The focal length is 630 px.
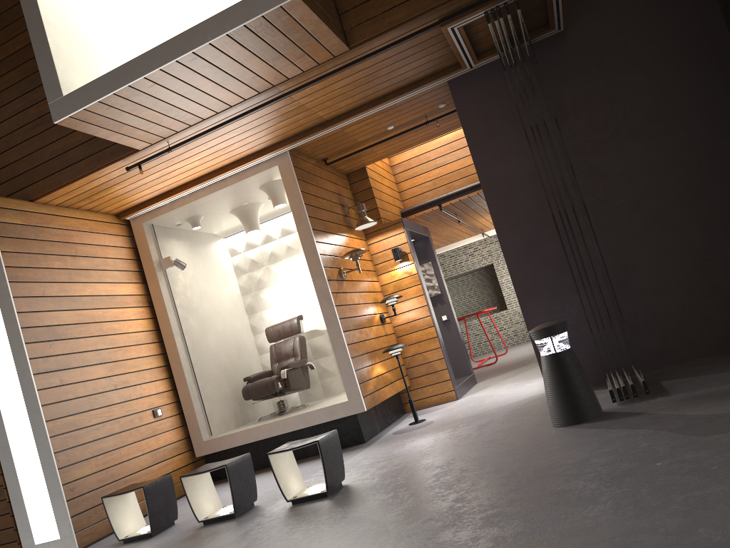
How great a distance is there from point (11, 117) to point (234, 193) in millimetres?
2180

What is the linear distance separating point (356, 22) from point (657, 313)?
3431 mm

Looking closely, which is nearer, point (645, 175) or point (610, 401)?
point (610, 401)

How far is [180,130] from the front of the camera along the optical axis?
522 cm

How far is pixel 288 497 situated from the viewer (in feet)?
14.4

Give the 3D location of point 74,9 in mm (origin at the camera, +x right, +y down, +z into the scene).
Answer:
(-2245, -2285, 4879)

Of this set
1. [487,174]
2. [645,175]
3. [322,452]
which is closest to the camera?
[322,452]

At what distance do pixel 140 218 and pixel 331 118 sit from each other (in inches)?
97.6

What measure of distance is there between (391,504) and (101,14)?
178 inches

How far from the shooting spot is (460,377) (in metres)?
8.81

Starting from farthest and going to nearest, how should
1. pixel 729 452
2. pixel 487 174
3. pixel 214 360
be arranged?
pixel 214 360 → pixel 487 174 → pixel 729 452

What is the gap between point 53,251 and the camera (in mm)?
5828

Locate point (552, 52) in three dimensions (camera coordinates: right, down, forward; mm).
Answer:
(1661, -2245, 5605)

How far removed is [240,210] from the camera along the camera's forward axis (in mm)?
7393

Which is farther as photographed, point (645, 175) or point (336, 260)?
point (336, 260)

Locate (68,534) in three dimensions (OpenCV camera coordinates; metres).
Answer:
(-2.40, 1.85, 5.11)

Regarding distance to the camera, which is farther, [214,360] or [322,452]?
[214,360]

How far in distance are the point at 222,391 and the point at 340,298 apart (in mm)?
1976

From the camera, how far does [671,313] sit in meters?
5.35

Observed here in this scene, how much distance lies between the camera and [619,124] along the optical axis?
5.44 meters

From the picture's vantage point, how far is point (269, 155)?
6243 mm

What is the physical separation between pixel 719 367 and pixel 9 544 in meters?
6.38

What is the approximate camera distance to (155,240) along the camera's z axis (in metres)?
7.00
